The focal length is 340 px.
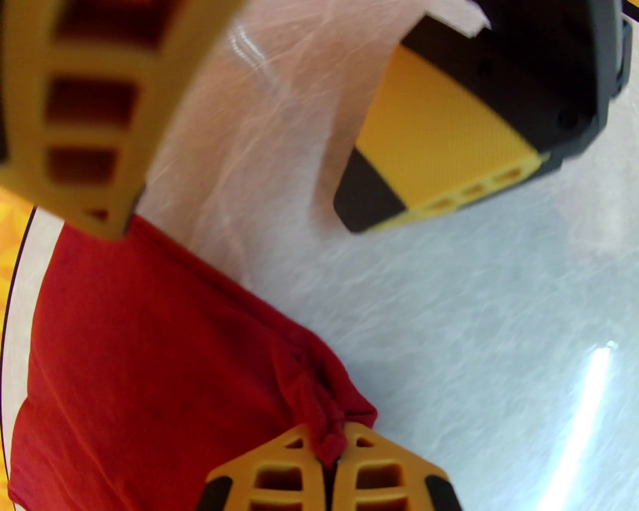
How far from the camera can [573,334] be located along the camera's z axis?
0.10 metres

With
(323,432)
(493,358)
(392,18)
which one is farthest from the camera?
(392,18)

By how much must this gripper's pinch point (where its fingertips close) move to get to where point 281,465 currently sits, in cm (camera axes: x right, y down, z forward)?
(-0.4, 0.1, -2.4)

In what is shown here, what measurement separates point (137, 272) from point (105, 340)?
42 millimetres

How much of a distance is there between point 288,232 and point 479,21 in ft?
0.56

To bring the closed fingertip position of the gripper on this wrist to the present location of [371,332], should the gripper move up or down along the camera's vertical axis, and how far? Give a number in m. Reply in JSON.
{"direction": "up", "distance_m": 0.022}

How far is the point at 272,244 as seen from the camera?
0.14m

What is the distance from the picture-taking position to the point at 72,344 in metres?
0.15

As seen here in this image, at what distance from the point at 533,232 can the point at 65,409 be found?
253mm

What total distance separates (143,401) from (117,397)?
19 millimetres

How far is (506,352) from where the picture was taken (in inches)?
4.01

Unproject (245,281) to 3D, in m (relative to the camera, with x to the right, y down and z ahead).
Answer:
(-0.030, 0.006, 0.137)

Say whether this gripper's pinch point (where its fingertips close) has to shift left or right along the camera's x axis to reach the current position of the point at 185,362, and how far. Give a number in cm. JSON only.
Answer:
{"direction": "left", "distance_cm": 5.3}

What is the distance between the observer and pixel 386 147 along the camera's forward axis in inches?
3.70

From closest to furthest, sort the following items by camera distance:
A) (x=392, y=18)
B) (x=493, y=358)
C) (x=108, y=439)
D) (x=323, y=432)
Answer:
(x=323, y=432) < (x=493, y=358) < (x=108, y=439) < (x=392, y=18)

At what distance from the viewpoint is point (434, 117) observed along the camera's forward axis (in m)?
0.08

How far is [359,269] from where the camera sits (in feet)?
0.41

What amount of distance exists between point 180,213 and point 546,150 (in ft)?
0.51

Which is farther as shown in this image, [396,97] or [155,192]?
[155,192]

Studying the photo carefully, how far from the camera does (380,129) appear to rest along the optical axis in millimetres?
94

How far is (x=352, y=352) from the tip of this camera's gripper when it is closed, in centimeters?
3.5

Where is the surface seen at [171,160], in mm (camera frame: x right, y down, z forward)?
(-84, -60, 170)

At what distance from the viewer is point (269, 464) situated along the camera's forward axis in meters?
0.07

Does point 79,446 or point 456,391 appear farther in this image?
point 79,446

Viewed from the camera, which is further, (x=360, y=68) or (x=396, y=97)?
(x=360, y=68)

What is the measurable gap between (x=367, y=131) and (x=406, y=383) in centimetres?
8.5

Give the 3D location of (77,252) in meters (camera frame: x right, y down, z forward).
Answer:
(-0.154, -0.009, 0.169)
